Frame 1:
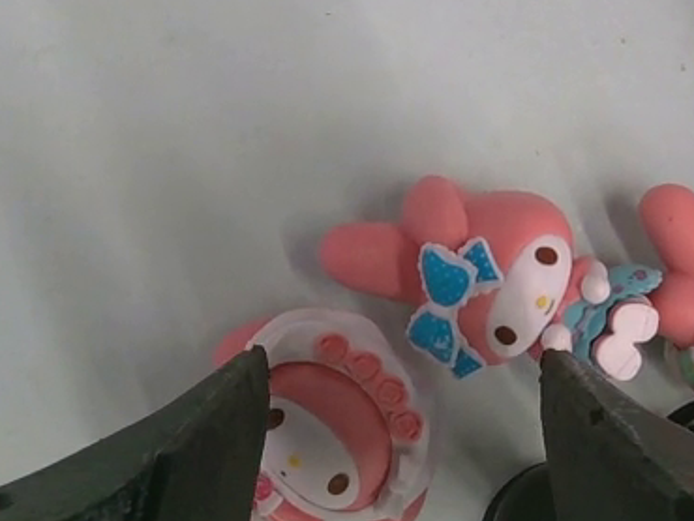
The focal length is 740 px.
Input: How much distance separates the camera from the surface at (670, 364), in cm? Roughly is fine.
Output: That's 18 centimetres.
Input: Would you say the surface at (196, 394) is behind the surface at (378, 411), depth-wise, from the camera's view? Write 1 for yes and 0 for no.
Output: 0
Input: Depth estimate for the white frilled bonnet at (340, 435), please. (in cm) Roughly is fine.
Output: About 15 centimetres.
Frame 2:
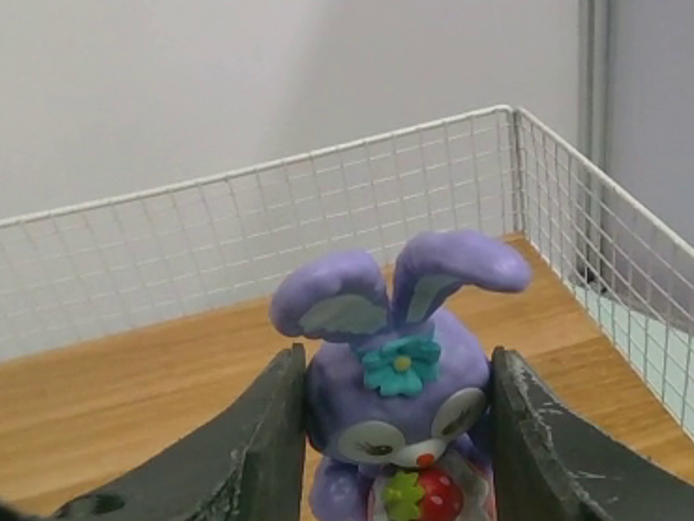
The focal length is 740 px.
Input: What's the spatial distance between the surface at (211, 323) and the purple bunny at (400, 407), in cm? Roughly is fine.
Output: 25 centimetres or so.
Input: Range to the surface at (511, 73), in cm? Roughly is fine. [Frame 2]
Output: It's about 80 centimetres away.
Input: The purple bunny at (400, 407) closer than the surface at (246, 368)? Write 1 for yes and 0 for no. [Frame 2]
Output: 1
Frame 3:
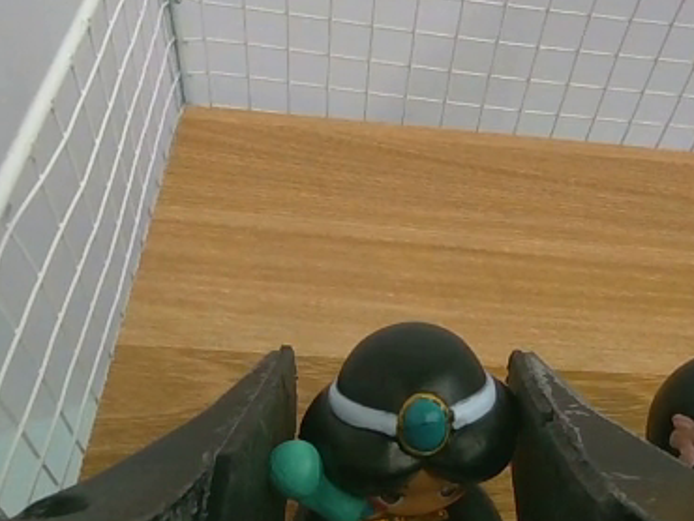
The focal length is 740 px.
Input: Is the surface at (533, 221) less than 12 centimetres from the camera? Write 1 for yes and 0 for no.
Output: 0
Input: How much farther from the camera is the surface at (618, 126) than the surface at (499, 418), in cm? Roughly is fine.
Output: 57 centimetres more distance.
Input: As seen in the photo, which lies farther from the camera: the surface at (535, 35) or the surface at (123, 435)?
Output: The surface at (535, 35), I'd say.
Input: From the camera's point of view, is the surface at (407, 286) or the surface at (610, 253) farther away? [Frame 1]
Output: The surface at (610, 253) is farther.
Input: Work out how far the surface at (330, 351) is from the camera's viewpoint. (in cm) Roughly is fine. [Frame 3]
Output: Estimated at 19 centimetres.
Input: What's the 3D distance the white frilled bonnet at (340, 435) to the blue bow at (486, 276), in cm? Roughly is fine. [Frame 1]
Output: The distance is about 5 centimetres.
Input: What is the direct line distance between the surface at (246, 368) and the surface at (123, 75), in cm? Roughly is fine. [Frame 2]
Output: About 29 centimetres, straight-line.
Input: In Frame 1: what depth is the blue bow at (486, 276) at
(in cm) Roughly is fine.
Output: 15 centimetres or so.
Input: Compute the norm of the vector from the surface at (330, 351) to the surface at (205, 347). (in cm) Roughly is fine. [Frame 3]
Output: roughly 3 centimetres
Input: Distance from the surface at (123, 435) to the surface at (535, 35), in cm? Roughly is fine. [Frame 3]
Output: About 46 centimetres.
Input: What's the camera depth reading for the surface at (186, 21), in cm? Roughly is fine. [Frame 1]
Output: Estimated at 20 centimetres.
